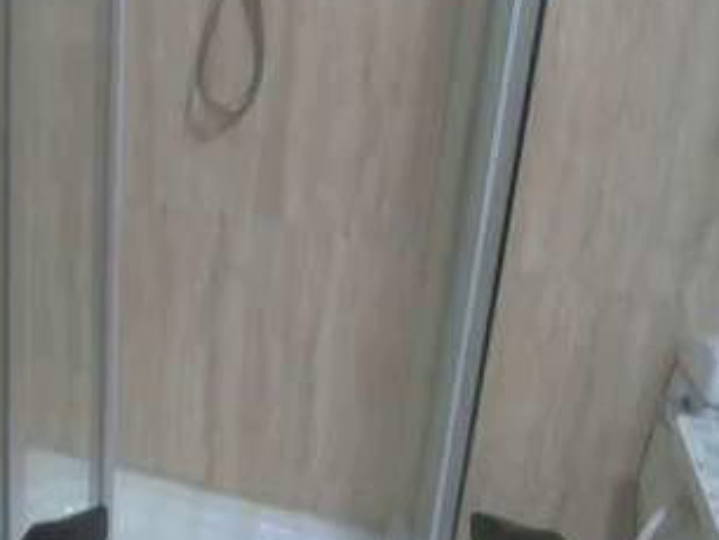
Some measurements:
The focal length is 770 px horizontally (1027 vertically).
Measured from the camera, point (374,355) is 1.5 m away.
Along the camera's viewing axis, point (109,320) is 0.7 m out.
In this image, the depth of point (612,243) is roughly 1.5 m.
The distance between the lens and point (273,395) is 1.5 m.
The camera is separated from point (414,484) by 1.5 m.
